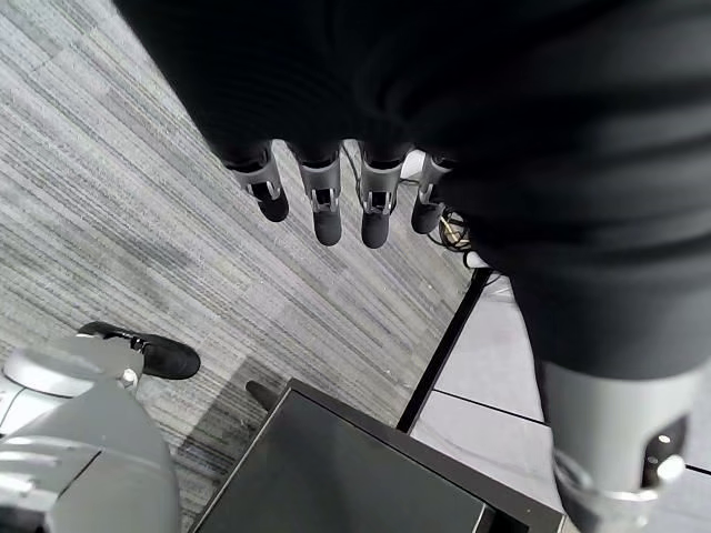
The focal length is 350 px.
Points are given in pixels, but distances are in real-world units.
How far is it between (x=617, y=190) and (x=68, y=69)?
0.76m

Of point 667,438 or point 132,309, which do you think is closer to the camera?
point 667,438

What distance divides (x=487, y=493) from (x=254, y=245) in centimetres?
56.5

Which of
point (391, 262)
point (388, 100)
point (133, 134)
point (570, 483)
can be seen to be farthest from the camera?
point (391, 262)

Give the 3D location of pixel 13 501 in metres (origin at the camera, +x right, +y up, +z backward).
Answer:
(-0.132, -0.081, -0.129)

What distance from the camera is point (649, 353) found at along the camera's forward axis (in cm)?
6.1

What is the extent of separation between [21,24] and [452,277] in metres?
0.96

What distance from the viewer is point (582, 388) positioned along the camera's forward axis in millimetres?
71

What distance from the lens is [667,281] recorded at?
54 mm

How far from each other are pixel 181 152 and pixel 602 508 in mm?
702

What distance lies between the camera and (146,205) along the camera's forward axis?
0.59m

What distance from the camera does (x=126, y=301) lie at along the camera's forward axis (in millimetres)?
579

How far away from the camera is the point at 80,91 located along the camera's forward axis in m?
0.54

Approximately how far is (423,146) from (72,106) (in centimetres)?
70.8

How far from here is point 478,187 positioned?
2.38 inches

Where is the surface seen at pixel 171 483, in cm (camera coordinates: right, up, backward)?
(-9.7, -10.0, -17.7)

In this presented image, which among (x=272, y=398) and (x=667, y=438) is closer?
(x=667, y=438)

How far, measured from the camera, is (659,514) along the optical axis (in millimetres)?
498

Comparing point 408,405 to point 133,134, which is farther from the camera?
point 408,405

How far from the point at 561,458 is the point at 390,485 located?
255 millimetres

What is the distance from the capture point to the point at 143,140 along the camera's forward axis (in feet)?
1.91

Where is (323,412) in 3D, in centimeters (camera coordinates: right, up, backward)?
(-4.8, -15.4, -42.4)

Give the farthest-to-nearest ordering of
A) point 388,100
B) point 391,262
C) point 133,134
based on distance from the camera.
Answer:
1. point 391,262
2. point 133,134
3. point 388,100
